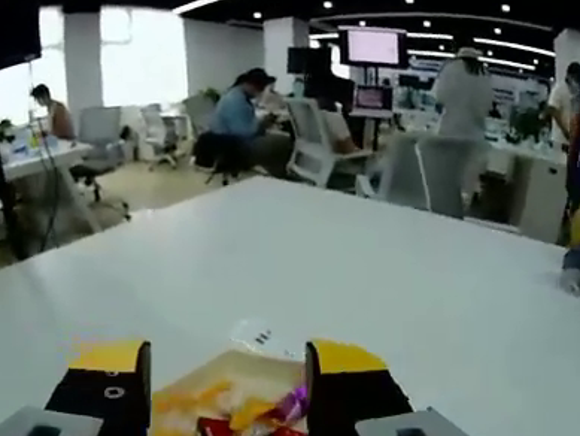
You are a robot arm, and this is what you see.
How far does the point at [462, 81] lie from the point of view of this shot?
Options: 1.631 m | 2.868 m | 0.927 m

1.631 m

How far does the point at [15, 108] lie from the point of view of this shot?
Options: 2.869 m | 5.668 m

2.869 m

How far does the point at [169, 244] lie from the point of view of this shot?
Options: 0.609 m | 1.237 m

0.609 m

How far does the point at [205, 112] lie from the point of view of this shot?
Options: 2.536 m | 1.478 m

2.536 m

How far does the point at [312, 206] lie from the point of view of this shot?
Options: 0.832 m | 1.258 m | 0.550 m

0.832 m

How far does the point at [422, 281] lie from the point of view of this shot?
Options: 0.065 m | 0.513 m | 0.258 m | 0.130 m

0.513 m

